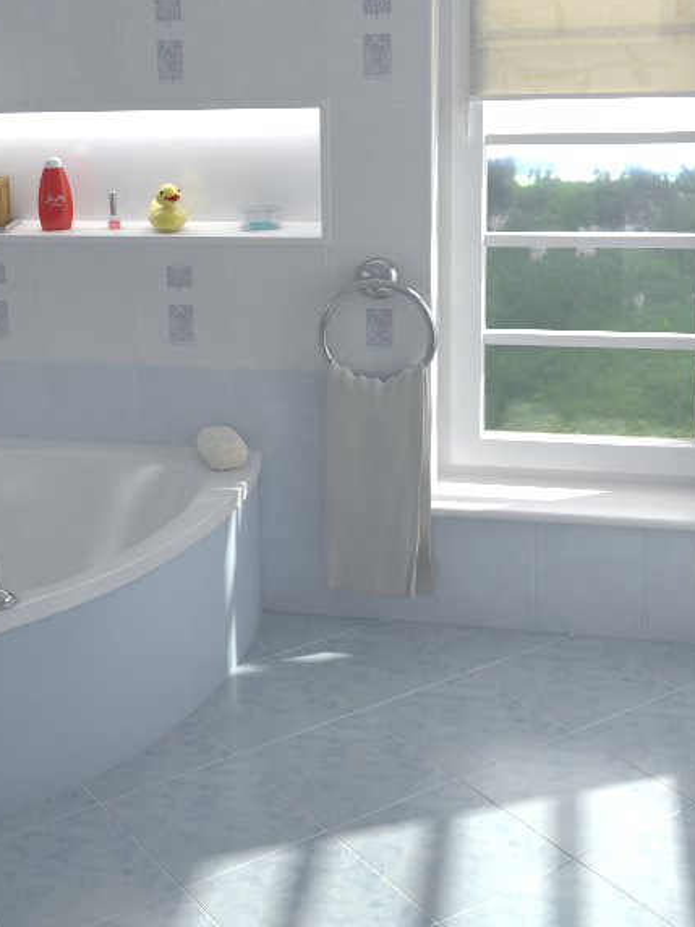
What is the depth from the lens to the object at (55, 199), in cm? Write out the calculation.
Edges: (55, 158), (55, 230)
Real span across the line of sight ≈ 19.0 cm
Span in pixels = 230 - 158 = 72 px
Focal length ≈ 1440 px
Depth = focal length × real span / span in pixels = 1440 × 19.0 / 72 = 380.0 cm
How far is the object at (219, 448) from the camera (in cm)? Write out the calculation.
Edges: (196, 447), (247, 447)
Real span across the line of sight ≈ 12.9 cm
Span in pixels = 247 - 196 = 51 px
Depth = focal length × real span / span in pixels = 1440 × 12.9 / 51 = 364.2 cm
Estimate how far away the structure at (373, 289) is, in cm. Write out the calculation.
Edges: (320, 320), (434, 321)
Real span across the line of sight ≈ 28.1 cm
Span in pixels = √((434 - 320)² + (321 - 320)²) = 114 px
Depth = focal length × real span / span in pixels = 1440 × 28.1 / 114 = 354.9 cm
